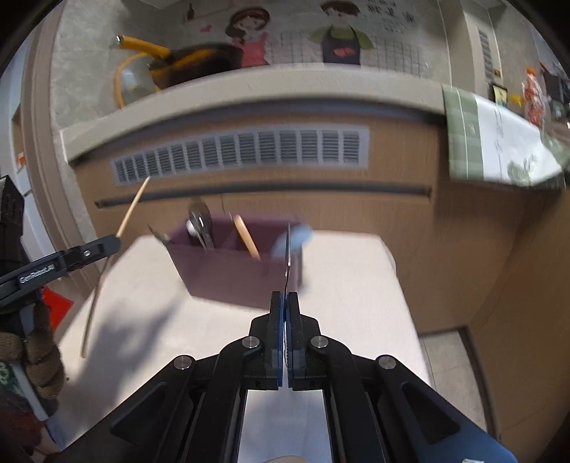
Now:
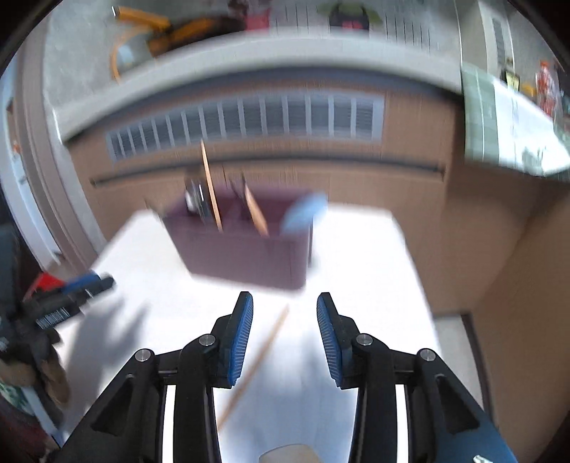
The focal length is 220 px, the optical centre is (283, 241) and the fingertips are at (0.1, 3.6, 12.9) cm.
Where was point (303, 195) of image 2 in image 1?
[293, 222]
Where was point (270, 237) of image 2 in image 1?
[262, 261]
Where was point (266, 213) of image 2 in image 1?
[257, 239]
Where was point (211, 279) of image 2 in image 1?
[210, 302]
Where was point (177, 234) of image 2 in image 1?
[179, 258]
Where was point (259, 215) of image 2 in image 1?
[250, 241]
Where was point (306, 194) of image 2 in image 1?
[295, 221]
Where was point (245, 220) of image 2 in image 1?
[241, 246]
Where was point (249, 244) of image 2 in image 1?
[246, 268]
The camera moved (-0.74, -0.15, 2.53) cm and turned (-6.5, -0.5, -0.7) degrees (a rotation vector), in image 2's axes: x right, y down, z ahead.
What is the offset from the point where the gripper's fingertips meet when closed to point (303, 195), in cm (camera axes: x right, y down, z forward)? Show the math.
Match in image 1: (293, 222)
Lens distortion: small
Corrected for the turn = (293, 222) rotated by (6.5, 0.5, 0.7) degrees = (295, 197)
Parallax in x = 295 − 303 = -8 px, too small to triangulate
Depth ≈ 26.1 cm
Right of the camera = (x − centre x) × depth ÷ focal length = (303 − 283) × 26.1 ÷ 220 = 2.4 cm
Down from the camera = (y − centre y) × depth ÷ focal length = (195 − 241) × 26.1 ÷ 220 = -5.5 cm
Offset = (right, down, depth) − fingertips = (2.4, -5.5, 26.1) − (0.1, 3.6, 12.9) = (2.3, -9.1, 13.2) cm
Would the fingertips close on that exact spot? no
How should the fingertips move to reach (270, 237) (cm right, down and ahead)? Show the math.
Match in image 1: (262, 261)
Lens distortion: small
Corrected for the turn = (262, 261) rotated by (6.5, 0.5, 0.7) degrees = (264, 236)
Parallax in x = 264 − 270 = -6 px, too small to triangulate
Depth ≈ 21.3 cm
Right of the camera = (x − centre x) × depth ÷ focal length = (270 − 283) × 21.3 ÷ 220 = -1.3 cm
Down from the camera = (y − centre y) × depth ÷ focal length = (237 − 241) × 21.3 ÷ 220 = -0.4 cm
Offset = (right, down, depth) − fingertips = (-1.3, -0.4, 21.3) − (0.1, 3.6, 12.9) = (-1.4, -4.0, 8.4) cm
Would the fingertips close on that exact spot? no
